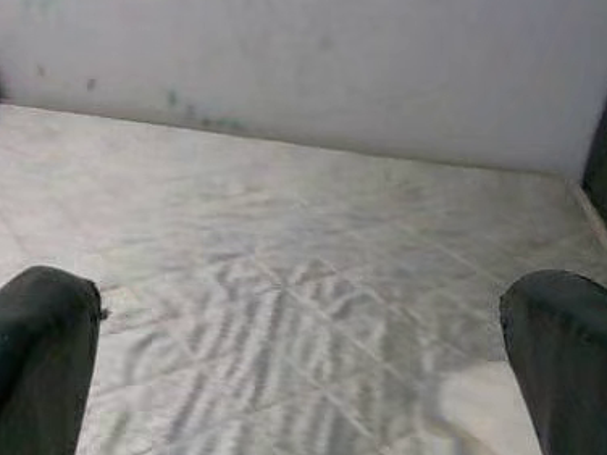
- In this picture, how far from the camera is pixel (x=123, y=139)? Reply in plain English.
- Estimated at 49.9 inches.
- In this picture, how far from the camera is pixel (x=94, y=208)? Reply in plain English.
- Around 39.9 inches.
- Estimate how far from the lens pixel (x=464, y=267) is. Reply in plain English.
- Around 37.9 inches.
- How far off is pixel (x=467, y=202) from whoever took this picture? Reply in plain English.
- Roughly 45.4 inches.
- Depth reading at pixel (x=312, y=246)? Reply in plain English.
- Close to 38.3 inches.
- How far away from the viewer does pixel (x=163, y=360) sit? Reply in plain English.
- Depth: 28.4 inches.
